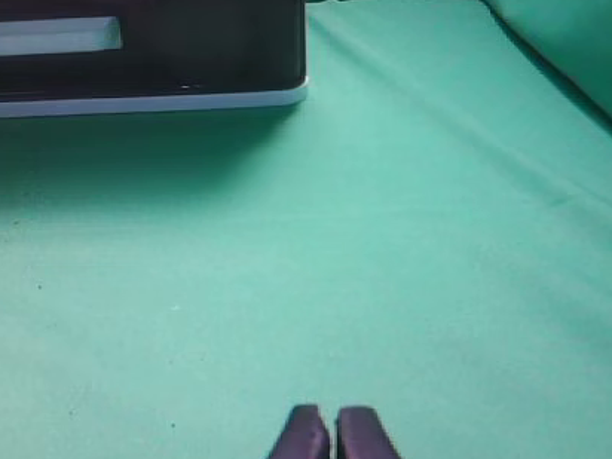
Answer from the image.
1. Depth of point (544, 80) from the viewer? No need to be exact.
52 cm from the camera.
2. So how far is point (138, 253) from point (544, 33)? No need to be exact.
That's roughly 34 cm.
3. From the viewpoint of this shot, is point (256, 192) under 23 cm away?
Nope
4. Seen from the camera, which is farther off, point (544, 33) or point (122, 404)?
I'd go with point (544, 33).
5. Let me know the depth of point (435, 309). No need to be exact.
33 cm from the camera.
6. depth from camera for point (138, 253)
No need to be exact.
Roughly 38 cm.
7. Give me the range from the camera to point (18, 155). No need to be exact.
Depth: 47 cm.
